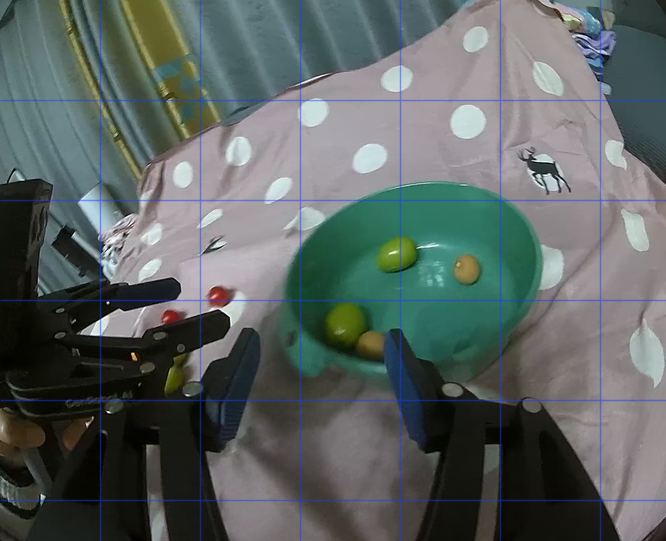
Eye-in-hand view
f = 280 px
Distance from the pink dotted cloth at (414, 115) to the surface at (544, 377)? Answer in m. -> Somewhere around 0.484 m.
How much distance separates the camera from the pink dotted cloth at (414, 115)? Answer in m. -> Roughly 0.463 m.
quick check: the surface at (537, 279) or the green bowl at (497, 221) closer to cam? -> The nearer one is the surface at (537, 279).
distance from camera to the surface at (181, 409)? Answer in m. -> The camera is 0.063 m from the surface at (181, 409).
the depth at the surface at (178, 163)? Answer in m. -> Looks like 0.651 m.
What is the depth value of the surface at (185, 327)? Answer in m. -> It's about 0.133 m away.
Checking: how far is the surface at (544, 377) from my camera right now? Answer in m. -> About 0.158 m from the camera.
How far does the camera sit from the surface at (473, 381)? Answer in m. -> 0.181 m or so.
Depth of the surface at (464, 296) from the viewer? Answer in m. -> Estimated at 0.243 m.
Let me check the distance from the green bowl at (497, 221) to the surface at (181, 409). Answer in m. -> Best guess: 0.260 m.
